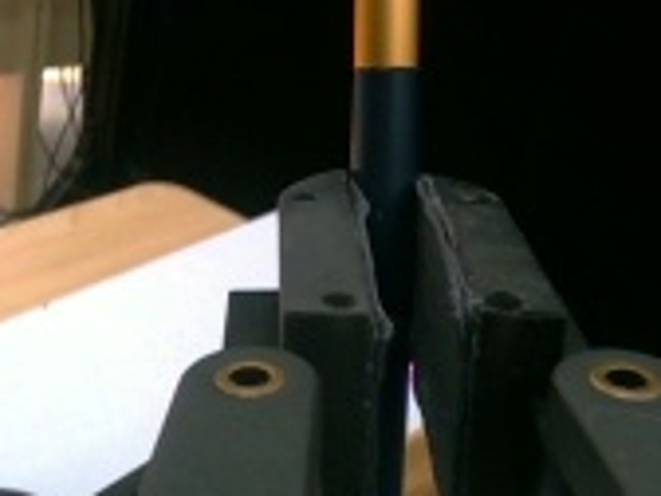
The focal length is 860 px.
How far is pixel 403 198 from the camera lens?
0.338ft

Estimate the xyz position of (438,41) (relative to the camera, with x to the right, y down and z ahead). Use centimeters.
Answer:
(14.6, -28.0, 116.0)

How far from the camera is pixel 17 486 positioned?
301 mm

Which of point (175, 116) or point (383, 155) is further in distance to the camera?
point (175, 116)

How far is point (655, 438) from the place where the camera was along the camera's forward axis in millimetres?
66

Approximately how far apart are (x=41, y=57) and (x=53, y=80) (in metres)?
0.083

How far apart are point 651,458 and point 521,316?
0.060 ft

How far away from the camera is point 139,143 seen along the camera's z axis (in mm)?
1512

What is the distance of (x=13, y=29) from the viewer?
67.92 inches

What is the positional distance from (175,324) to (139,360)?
36 millimetres

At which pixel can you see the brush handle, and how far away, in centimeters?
(383, 159), 10.3 centimeters

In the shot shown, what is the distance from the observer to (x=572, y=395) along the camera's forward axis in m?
0.072

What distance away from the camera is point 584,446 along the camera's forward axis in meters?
0.067

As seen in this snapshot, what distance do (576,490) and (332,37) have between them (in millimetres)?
1243

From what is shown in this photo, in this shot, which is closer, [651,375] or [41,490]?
[651,375]

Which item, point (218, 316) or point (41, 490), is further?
point (218, 316)

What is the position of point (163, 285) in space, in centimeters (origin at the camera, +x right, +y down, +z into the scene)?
(-8.7, 1.9, 44.4)

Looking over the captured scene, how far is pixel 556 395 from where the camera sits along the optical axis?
7.3cm
